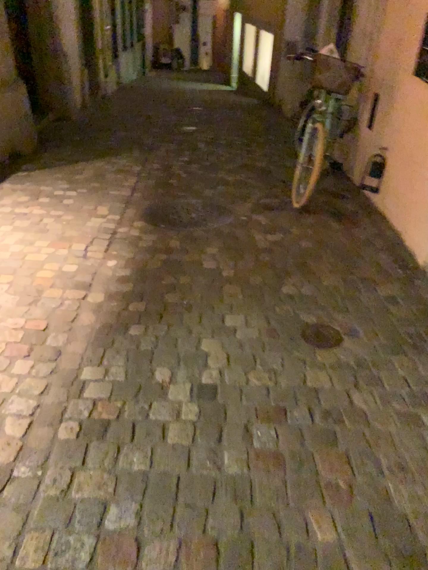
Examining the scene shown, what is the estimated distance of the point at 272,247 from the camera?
3037 mm

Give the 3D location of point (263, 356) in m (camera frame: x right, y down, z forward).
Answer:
(0.21, 0.33, 2.02)

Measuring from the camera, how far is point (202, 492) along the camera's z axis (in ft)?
4.64

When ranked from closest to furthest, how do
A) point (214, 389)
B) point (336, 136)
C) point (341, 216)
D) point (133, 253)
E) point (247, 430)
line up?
point (247, 430), point (214, 389), point (133, 253), point (341, 216), point (336, 136)

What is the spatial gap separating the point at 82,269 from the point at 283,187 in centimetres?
223

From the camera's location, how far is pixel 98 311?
2287 mm

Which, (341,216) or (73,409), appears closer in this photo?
(73,409)

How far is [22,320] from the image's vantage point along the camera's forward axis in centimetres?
216

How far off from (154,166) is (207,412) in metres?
3.44

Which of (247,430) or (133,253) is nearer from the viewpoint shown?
(247,430)

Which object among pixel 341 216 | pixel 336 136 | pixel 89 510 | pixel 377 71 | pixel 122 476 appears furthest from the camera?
pixel 336 136

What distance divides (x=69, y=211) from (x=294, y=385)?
91.1 inches

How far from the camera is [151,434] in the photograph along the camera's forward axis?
161 cm

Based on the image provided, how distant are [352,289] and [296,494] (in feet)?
4.51

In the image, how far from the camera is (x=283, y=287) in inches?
101

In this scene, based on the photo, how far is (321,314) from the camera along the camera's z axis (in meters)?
2.33

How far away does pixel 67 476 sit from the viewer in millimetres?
1443

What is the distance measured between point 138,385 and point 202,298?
725 mm

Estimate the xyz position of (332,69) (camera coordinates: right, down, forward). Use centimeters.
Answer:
(83, -147, 332)

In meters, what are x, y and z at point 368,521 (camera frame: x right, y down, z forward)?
(0.44, 0.69, 1.36)

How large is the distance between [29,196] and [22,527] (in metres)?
2.90

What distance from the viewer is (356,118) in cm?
420
